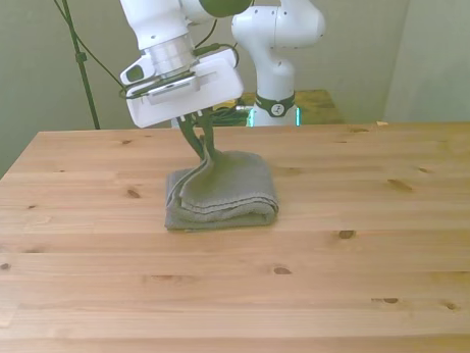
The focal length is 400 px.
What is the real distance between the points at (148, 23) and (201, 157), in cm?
24.7
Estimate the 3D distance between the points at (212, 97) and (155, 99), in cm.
9.9
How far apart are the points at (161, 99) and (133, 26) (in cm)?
12.7
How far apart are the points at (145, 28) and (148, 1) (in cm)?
3.9
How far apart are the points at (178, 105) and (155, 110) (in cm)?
4.3
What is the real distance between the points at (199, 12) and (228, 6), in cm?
5.8
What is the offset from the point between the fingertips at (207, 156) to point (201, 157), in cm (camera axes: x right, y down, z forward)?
-1.1, 0.2, -1.0
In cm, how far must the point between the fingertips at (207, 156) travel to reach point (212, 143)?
3.1
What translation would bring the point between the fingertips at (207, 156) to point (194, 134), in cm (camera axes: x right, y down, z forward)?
-2.4, -4.0, -1.5
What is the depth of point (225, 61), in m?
0.66
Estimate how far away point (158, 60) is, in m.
0.64
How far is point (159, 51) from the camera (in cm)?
63.3
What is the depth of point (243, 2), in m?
0.62
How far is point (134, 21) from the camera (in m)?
0.63
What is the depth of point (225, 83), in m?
0.67
